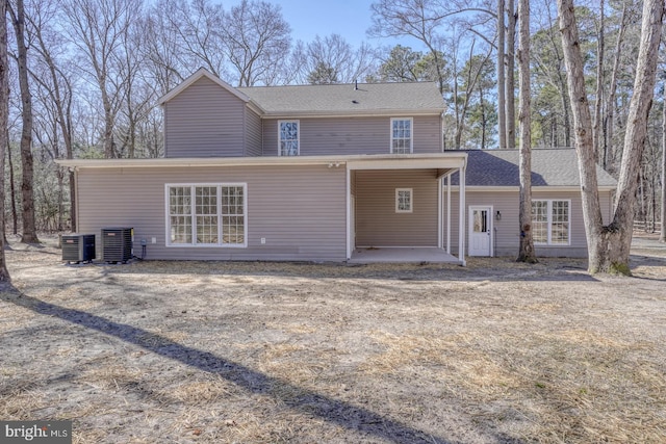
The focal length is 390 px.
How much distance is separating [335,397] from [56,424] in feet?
6.27

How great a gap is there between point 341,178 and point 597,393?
8198 millimetres

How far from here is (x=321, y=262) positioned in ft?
35.1

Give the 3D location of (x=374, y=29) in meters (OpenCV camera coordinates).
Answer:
(2.26, -10.59, 21.27)

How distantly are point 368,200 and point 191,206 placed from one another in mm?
6202

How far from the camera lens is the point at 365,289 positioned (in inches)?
290

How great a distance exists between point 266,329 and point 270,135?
10724mm

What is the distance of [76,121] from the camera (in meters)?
29.0

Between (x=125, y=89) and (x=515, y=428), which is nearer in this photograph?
(x=515, y=428)

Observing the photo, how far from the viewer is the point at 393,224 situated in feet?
46.2

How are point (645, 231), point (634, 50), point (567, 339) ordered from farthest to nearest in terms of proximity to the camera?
point (645, 231) > point (634, 50) > point (567, 339)

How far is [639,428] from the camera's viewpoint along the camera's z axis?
2.54 m

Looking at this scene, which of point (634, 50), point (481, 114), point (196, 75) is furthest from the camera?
point (481, 114)

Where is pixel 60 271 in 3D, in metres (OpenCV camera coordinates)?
(-6.47, 1.19, 9.20)

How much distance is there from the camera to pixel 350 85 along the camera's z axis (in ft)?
53.5

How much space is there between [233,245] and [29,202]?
32.6 ft

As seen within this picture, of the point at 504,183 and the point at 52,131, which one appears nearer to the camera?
the point at 504,183

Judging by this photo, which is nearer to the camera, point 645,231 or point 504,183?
point 504,183

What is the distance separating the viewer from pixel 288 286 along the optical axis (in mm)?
7598

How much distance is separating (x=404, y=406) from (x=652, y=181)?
1241 inches

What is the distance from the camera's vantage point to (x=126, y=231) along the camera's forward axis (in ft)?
35.1

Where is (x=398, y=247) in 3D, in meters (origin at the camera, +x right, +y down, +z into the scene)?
(2.31, 0.92, 13.72)

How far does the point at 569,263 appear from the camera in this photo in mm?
11242
